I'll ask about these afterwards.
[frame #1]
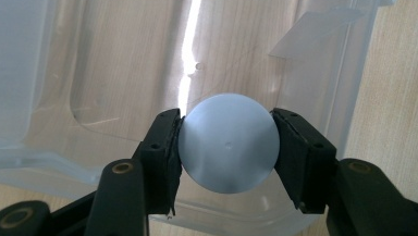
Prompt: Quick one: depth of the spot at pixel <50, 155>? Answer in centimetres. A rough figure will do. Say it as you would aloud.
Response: twenty-one centimetres

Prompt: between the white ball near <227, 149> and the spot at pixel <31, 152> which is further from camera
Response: the spot at pixel <31, 152>

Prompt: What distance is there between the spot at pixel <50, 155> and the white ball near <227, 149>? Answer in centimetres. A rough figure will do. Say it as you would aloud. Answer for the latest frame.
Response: nineteen centimetres

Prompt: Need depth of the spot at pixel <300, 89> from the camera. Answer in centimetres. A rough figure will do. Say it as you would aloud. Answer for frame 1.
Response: nineteen centimetres

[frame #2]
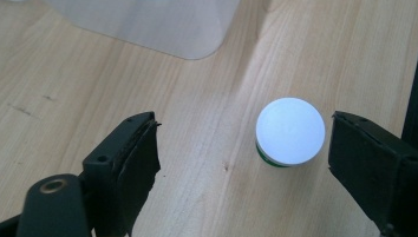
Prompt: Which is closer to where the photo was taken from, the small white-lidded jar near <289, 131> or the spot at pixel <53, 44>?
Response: the small white-lidded jar near <289, 131>

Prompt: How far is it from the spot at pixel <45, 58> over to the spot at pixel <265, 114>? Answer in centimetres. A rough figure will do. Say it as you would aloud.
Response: twenty-three centimetres

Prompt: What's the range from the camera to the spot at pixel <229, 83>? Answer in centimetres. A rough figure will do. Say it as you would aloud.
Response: twenty-two centimetres

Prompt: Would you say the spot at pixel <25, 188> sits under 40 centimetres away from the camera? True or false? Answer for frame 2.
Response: true

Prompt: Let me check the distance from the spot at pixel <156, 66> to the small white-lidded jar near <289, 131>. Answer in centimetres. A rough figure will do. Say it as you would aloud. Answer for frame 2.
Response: fourteen centimetres

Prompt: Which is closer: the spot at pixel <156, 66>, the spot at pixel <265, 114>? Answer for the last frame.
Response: the spot at pixel <265, 114>

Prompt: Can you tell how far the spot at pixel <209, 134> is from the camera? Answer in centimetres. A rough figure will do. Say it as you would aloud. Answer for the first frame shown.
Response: nine centimetres

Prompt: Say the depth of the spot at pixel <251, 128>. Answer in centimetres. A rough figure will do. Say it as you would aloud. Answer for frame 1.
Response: nine centimetres

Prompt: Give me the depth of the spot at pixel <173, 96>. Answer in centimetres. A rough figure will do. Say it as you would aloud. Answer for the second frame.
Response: twenty-three centimetres

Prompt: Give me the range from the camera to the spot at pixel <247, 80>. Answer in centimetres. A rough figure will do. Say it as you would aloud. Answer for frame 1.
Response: nineteen centimetres

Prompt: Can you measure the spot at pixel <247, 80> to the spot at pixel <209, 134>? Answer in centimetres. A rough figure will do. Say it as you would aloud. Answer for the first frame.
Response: twelve centimetres

